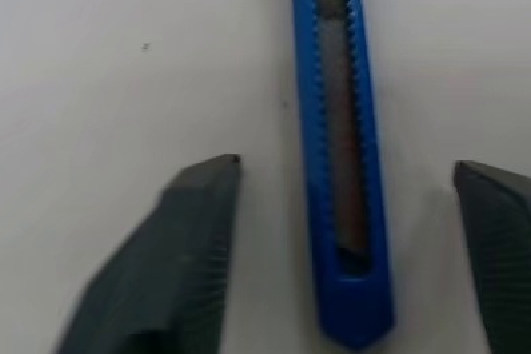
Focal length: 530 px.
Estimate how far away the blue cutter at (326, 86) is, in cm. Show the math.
Real size: about 1.4 cm
Opposite edges: (298, 89), (369, 82)
Size in pixels = sqrt((369 - 298)^2 + (89 - 82)^2) = 71 px
Distance from the camera = focal length * real size / size in pixels = 530 * 1.4 / 71 = 10.5 cm
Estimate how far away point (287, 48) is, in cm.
10.8
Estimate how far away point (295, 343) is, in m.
0.096
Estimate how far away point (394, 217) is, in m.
0.102
